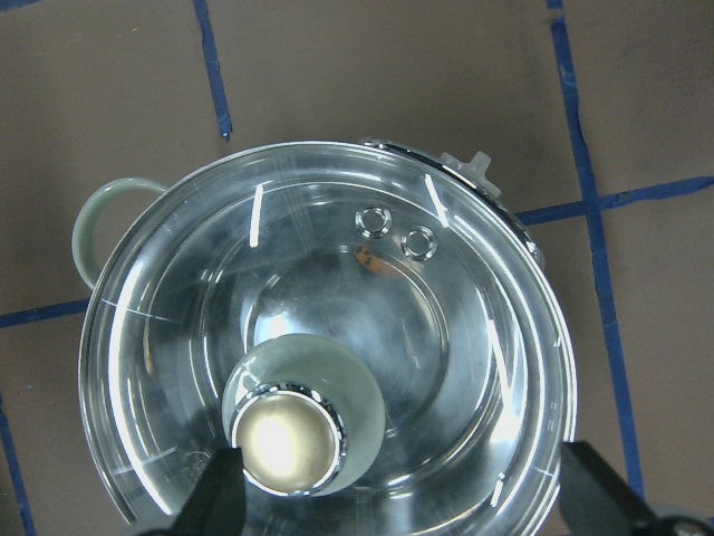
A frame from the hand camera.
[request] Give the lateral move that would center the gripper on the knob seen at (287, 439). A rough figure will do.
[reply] left: 0.04 m
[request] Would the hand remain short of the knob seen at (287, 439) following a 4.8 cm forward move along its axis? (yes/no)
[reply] no
